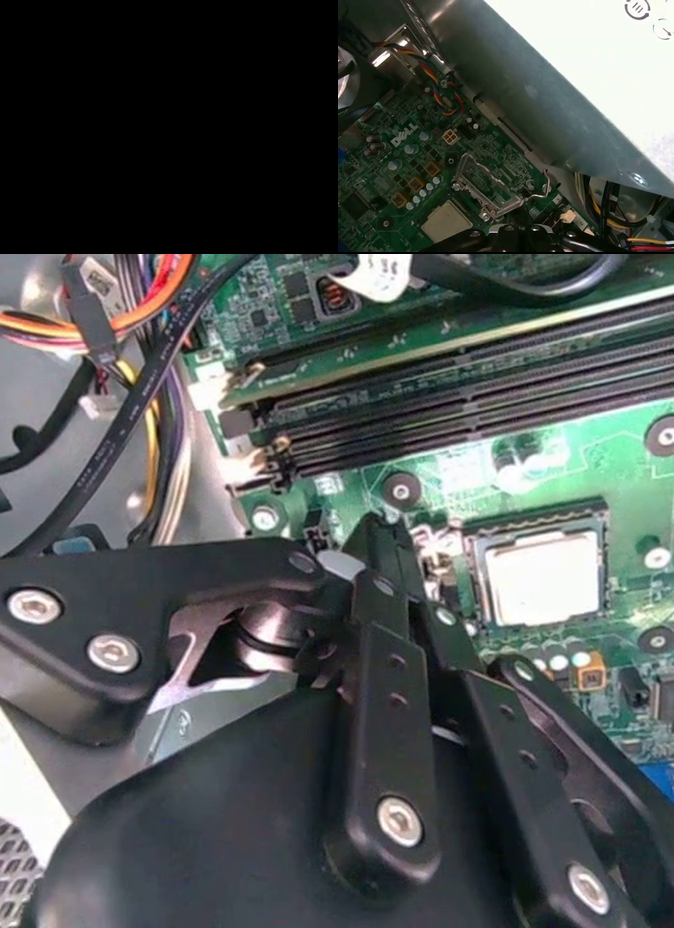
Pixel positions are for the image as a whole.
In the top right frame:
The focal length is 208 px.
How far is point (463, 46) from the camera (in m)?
0.103
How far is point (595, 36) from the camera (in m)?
0.050
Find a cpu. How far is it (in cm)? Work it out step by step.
Location: (446, 220)
Endpoints: (431, 239), (460, 211)
Size in pixels = √((460 − 431)² + (239 − 211)²) = 40 px
Real size ≈ 3.3 cm
Depth = focal length × real size / size in pixels = 208 × 3.3 / 40 = 17.2 cm
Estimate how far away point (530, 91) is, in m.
0.076
